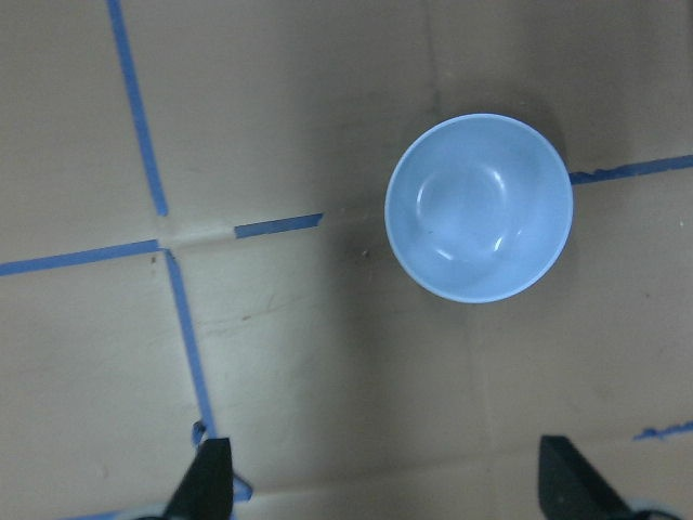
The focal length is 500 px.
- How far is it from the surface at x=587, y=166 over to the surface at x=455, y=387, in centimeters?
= 21.7
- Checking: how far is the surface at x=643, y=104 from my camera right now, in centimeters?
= 40.4
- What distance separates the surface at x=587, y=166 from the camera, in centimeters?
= 41.2
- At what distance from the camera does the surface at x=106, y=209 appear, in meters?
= 0.410
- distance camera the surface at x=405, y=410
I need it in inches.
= 17.4
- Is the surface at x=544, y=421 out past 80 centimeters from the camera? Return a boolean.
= false
